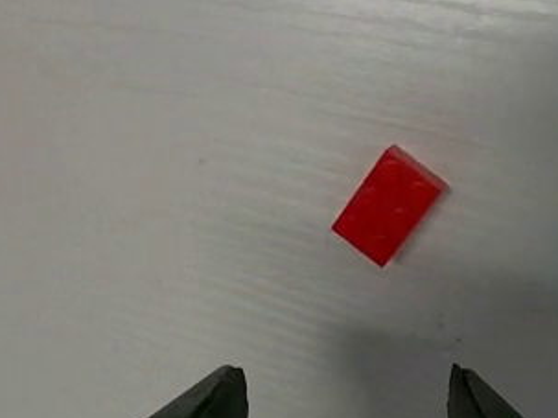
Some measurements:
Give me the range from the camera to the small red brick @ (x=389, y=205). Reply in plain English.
Close to 16.8 cm.
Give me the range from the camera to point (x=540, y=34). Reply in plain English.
Close to 15.6 cm.
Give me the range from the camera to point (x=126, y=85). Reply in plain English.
Close to 19.5 cm.
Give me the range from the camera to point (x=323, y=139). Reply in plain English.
Close to 17.9 cm.
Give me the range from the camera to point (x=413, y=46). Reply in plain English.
Close to 16.7 cm.
